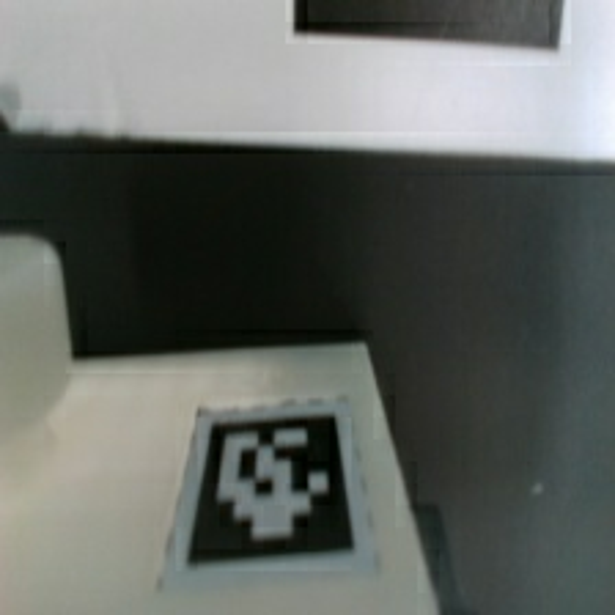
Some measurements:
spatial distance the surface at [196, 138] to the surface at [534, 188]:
6.6 centimeters
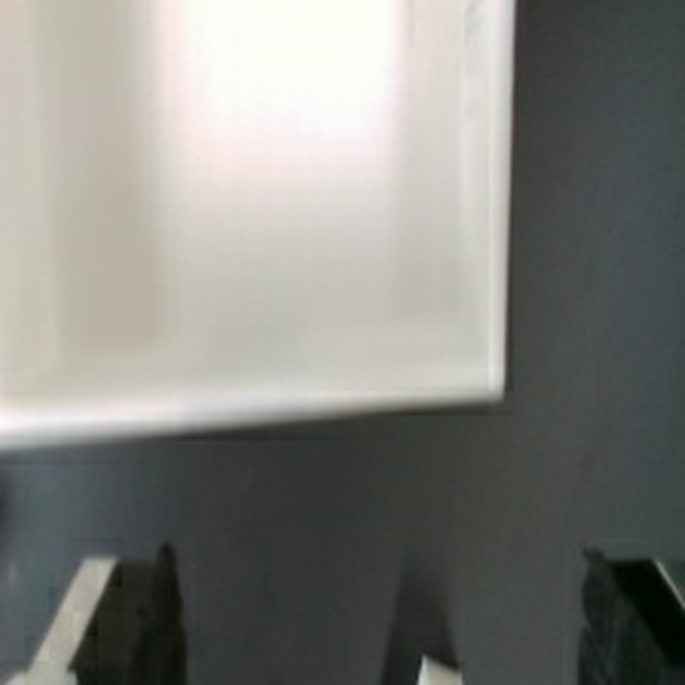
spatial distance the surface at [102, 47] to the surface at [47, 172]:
4.1 centimeters
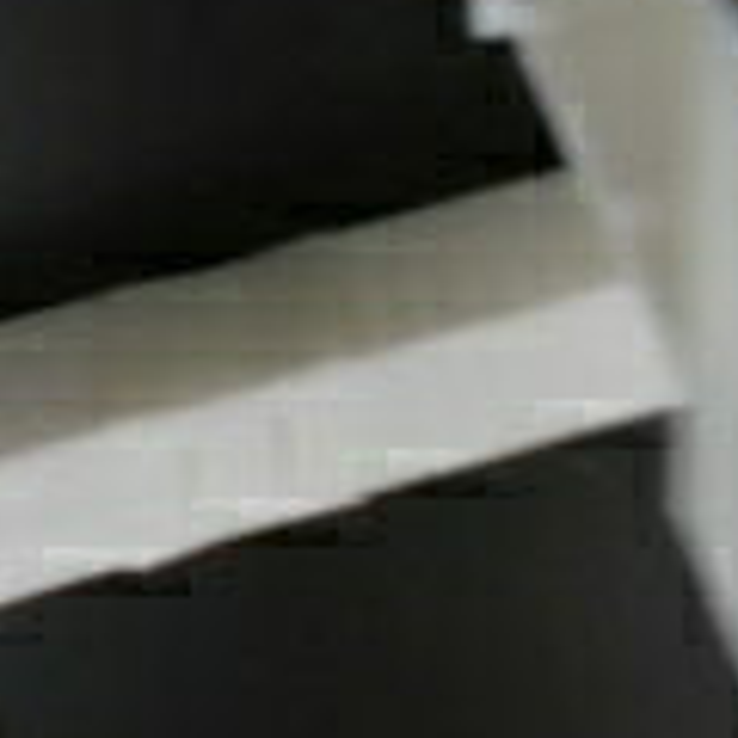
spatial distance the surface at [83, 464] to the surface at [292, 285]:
5.0 centimeters
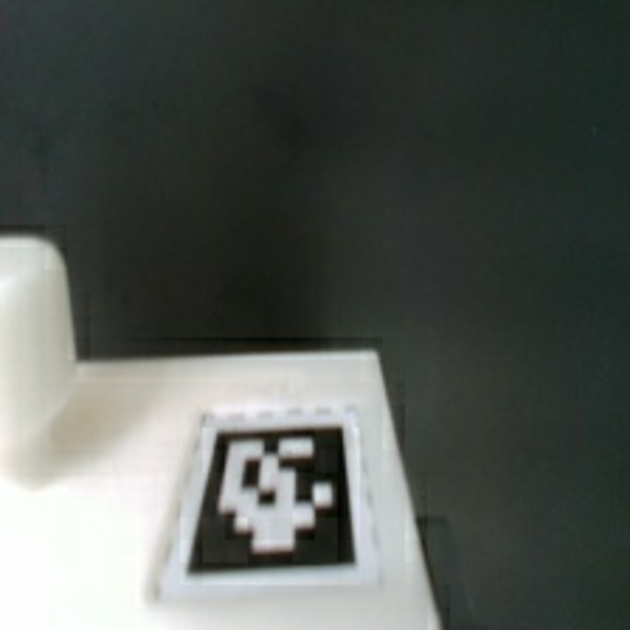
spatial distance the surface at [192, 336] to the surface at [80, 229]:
3.5 centimeters
